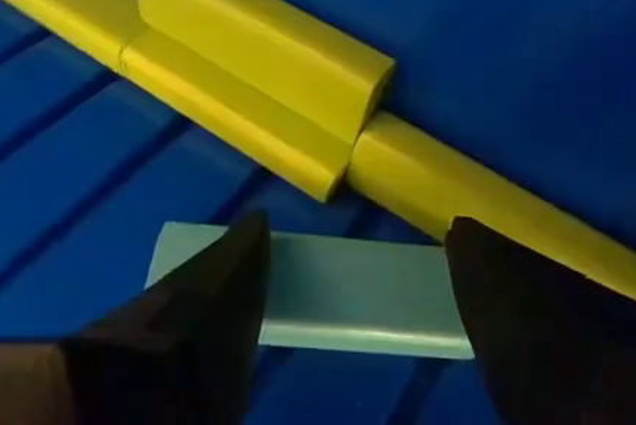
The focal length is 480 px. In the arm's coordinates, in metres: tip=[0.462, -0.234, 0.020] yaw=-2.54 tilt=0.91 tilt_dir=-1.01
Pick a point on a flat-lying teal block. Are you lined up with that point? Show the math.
Flat-lying teal block: at (340, 292)
Going straight down, the gripper lands at: (361, 250)
Offset right in the image ~ -0.005 m
Offset up in the image ~ -0.010 m
Image right, in the arm's axes = (cos(yaw), sin(yaw)) = (cos(-2.54), sin(-2.54)) = (-0.824, -0.566)
Image up, in the arm's axes = (-sin(yaw), cos(yaw)) = (0.566, -0.824)
Move = offset right * image right + offset up * image up = -0.005 * (-0.824, -0.566) + (-0.010) * (0.566, -0.824) = (-0.002, 0.011) m
Target = tip + move = (0.462, -0.234) + (-0.002, 0.011) = (0.460, -0.223) m
Length of the move = sqrt((-0.002)**2 + 0.011**2) = 0.011 m
Lined up (within 0.02 m)? 0.011 < 0.02, so yes
